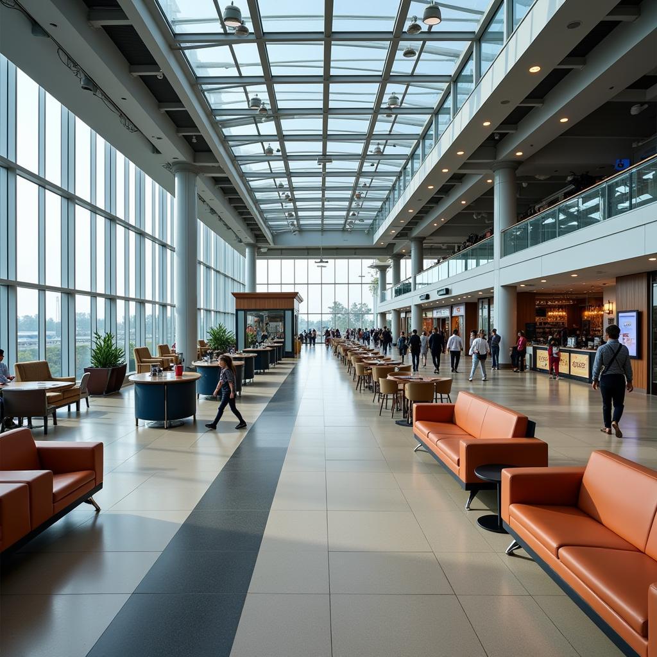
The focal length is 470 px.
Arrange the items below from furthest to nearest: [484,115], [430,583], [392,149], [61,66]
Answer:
1. [392,149]
2. [484,115]
3. [61,66]
4. [430,583]

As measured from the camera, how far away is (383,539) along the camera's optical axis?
3504 millimetres

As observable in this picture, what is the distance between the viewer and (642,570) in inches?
91.0

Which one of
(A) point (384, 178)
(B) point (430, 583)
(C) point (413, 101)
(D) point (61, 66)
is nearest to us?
(B) point (430, 583)

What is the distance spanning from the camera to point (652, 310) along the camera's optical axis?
1153cm

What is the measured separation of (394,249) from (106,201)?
83.5 feet

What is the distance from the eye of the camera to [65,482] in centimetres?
355

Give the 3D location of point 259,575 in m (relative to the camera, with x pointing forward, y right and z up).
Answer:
(2.98, -0.44, -1.56)

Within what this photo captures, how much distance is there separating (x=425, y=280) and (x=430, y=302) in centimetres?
147

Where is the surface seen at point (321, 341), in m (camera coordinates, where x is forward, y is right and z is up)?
(43.44, -0.62, -1.22)

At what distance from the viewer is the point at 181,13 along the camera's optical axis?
907cm

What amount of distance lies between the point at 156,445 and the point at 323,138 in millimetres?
12685

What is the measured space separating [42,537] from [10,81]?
9223 millimetres

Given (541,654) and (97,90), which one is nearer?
(541,654)

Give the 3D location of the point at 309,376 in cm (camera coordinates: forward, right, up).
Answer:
(1523, -61, -157)

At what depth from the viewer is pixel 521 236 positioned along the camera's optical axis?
14.8m

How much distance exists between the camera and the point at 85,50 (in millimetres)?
8375

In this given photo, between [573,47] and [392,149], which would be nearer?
[573,47]

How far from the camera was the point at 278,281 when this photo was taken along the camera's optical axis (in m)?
40.9

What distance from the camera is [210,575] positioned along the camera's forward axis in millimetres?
2980

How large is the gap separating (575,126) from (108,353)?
14.9m

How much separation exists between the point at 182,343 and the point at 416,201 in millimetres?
11633

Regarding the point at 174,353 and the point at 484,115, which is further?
the point at 174,353
